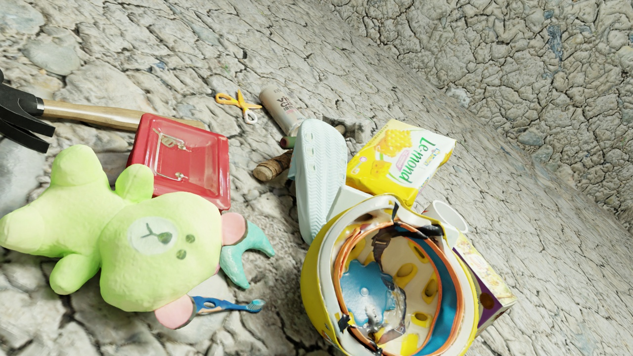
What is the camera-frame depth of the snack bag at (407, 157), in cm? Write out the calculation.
Edge pixels: (346, 184), (455, 140)
Real size across the view ~ 24.5 cm
Size in pixels = sqrt((455 - 346)**2 + (184 - 140)**2) = 118 px
Focal length ~ 450 px
Depth = focal length * real size / size in pixels = 450 * 24.5 / 118 = 93.4 cm
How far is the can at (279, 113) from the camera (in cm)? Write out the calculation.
Edge pixels: (263, 88), (297, 133)
Real size across the view ~ 12.3 cm
Size in pixels = sqrt((297 - 263)**2 + (133 - 88)**2) = 56 px
Depth = focal length * real size / size in pixels = 450 * 12.3 / 56 = 98.8 cm
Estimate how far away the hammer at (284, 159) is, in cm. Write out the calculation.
Edge pixels: (252, 170), (369, 123)
Real size across the view ~ 24.8 cm
Size in pixels = sqrt((369 - 252)**2 + (170 - 123)**2) = 126 px
Depth = focal length * real size / size in pixels = 450 * 24.8 / 126 = 88.6 cm
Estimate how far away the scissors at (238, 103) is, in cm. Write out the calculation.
Edge pixels: (217, 93), (257, 121)
Real size across the view ~ 10.3 cm
Size in pixels = sqrt((257 - 217)**2 + (121 - 93)**2) = 49 px
Depth = focal length * real size / size in pixels = 450 * 10.3 / 49 = 94.6 cm
